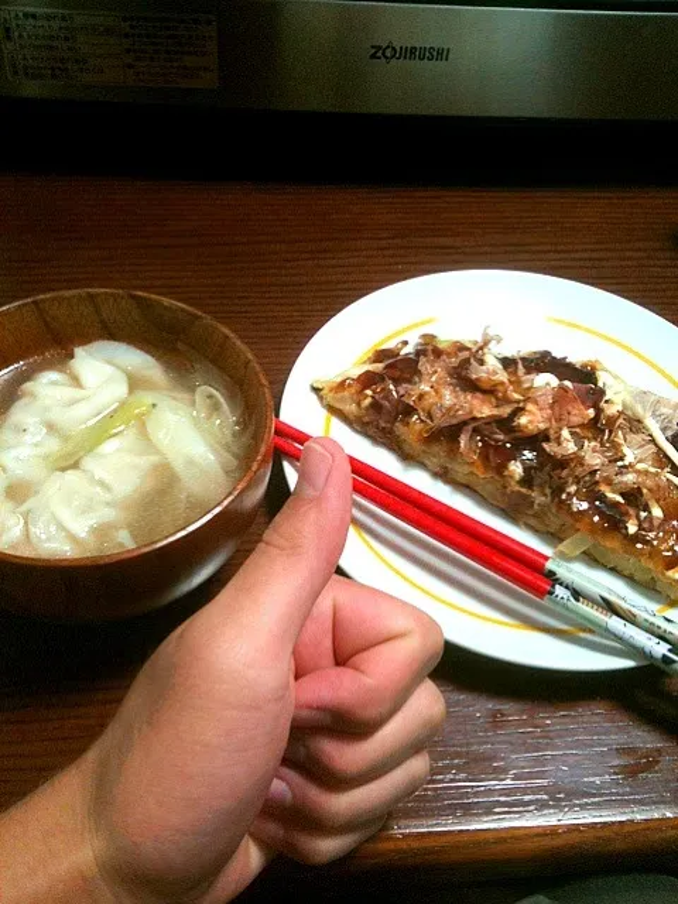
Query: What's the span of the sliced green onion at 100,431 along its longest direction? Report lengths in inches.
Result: It's 2.1 in long.
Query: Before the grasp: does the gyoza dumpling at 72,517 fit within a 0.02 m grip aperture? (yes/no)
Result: No.
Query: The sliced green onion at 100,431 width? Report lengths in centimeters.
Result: I'd say 1.0 cm.
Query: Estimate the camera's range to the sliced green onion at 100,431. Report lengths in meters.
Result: 0.561 m, roughly.
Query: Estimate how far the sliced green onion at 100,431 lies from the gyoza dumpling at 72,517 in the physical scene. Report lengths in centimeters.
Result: Best guess: 5.2 cm.
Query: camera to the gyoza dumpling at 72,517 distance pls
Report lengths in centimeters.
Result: It's roughly 52.4 cm from the lens.
